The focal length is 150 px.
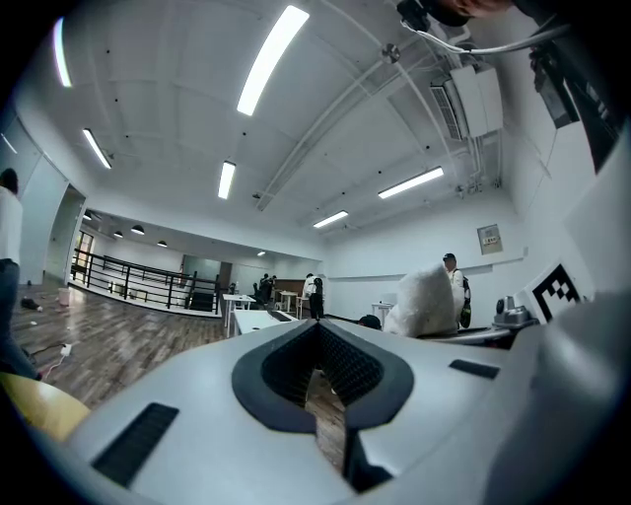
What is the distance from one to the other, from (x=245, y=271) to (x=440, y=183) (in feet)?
20.890

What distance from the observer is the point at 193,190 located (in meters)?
3.355

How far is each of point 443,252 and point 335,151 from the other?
3096 millimetres

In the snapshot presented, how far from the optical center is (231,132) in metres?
2.072

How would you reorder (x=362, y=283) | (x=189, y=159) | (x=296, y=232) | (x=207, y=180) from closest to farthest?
(x=189, y=159) → (x=207, y=180) → (x=362, y=283) → (x=296, y=232)

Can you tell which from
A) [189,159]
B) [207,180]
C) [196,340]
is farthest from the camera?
[207,180]

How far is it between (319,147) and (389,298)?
334.8 cm

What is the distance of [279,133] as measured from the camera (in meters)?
2.172

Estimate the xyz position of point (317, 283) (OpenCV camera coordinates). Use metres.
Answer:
(0.078, 0.975, 4.182)

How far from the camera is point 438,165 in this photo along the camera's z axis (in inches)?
85.48

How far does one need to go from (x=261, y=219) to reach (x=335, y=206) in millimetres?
2378

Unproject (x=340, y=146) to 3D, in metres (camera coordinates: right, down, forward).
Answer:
(0.459, -1.868, 2.360)

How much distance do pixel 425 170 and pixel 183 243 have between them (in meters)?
7.580

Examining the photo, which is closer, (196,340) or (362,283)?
(196,340)

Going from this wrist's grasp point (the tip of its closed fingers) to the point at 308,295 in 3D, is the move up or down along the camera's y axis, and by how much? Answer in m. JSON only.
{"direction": "down", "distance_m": 1.278}

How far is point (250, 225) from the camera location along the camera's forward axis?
4.376m

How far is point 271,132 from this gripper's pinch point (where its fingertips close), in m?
3.015

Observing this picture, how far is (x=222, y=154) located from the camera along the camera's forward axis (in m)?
2.520

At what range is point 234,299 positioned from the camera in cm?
244.0

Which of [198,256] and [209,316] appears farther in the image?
[198,256]

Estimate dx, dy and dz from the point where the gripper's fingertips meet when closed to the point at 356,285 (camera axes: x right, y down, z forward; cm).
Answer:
(130.8, 110.0, 447.9)

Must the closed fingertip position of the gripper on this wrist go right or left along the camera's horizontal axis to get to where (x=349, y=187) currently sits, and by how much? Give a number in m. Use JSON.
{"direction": "right", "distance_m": 0.817}

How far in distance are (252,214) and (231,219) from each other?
70.2 centimetres

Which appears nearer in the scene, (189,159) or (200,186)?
(189,159)

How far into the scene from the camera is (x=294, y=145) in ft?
7.936

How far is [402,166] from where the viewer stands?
8.208 ft

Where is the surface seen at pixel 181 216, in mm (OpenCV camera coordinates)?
(-3588, -891, 3169)
